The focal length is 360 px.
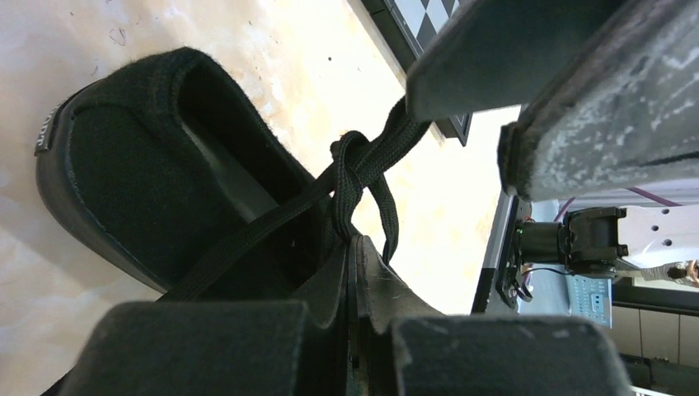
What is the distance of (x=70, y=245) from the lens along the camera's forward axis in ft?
0.410

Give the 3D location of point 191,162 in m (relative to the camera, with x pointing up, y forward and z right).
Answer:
(0.010, 0.097, -0.045)

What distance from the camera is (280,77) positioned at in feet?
0.665

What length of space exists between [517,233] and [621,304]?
4.452m

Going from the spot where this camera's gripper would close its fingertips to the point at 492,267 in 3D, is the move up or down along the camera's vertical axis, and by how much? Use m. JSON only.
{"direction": "down", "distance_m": 0.074}

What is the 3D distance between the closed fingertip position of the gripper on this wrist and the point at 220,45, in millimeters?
117

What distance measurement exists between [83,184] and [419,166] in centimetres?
26.9

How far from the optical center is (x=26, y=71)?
0.117 metres

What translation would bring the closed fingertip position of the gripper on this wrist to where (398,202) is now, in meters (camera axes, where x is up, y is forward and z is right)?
(0.016, 0.149, 0.036)

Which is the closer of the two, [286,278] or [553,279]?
[286,278]

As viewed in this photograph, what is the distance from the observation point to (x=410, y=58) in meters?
0.295

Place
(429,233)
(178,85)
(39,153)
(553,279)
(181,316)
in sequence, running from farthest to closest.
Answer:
1. (553,279)
2. (429,233)
3. (39,153)
4. (178,85)
5. (181,316)

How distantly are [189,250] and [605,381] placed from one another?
115mm

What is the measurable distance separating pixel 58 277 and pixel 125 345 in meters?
0.122

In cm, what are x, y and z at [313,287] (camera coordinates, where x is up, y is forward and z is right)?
(-2.3, 9.4, -1.1)

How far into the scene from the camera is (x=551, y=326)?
1.33 inches

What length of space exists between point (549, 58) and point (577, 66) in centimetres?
5.0

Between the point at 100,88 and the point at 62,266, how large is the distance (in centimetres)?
7.1

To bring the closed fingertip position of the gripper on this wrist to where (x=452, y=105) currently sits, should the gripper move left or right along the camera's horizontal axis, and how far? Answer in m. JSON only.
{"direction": "right", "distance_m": 0.025}

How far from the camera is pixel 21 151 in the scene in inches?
4.55

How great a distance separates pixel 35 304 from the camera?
0.117 m

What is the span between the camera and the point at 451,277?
0.378 meters

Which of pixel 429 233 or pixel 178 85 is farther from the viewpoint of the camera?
pixel 429 233

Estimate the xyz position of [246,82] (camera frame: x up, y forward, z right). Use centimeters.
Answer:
(6.0, 18.5, -5.7)

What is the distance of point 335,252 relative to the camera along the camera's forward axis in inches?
5.03

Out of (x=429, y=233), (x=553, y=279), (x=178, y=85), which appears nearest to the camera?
(x=178, y=85)

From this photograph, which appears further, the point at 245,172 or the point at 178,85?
the point at 245,172
